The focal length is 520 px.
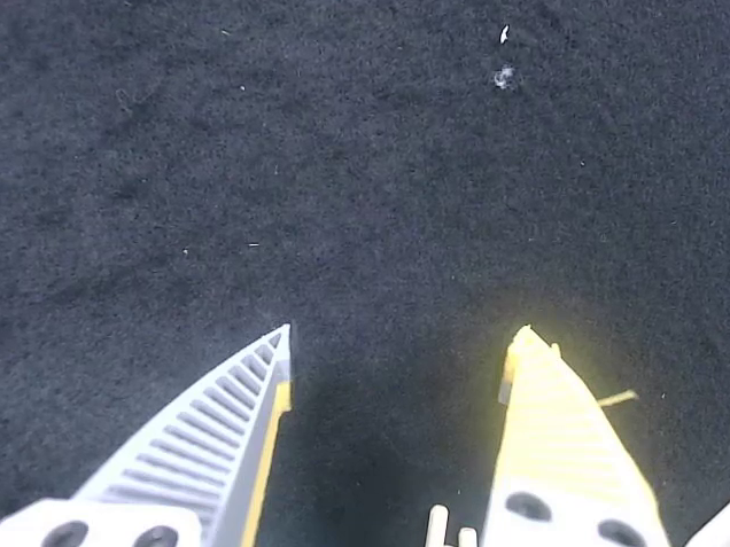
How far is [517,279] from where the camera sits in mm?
184

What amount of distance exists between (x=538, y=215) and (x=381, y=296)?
67 mm

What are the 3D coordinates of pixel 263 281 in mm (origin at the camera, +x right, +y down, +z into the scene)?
(-31, 2, 159)

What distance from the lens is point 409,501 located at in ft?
0.536

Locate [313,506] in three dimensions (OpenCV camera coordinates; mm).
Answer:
(-15, 68, 155)

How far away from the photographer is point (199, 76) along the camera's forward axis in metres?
0.162

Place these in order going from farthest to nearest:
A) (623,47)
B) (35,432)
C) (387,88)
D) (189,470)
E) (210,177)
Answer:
1. (623,47)
2. (387,88)
3. (210,177)
4. (35,432)
5. (189,470)

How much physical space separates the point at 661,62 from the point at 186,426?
229 mm

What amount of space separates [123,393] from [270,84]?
0.104 metres

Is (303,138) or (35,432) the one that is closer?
(35,432)

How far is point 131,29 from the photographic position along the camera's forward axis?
0.516 feet

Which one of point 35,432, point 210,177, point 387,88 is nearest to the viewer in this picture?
point 35,432

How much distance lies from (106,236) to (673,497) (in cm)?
21.1

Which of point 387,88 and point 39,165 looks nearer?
point 39,165

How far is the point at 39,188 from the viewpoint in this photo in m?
0.145

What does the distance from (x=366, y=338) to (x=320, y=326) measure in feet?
0.051

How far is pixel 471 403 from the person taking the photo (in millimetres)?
173

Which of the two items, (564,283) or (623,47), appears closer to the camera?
(564,283)

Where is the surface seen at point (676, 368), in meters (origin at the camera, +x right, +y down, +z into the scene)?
(0.116, 0.035, 0.198)

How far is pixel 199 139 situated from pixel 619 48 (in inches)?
6.67

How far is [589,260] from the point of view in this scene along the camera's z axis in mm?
193

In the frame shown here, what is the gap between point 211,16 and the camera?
16.5cm

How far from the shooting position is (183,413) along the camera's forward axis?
98 millimetres
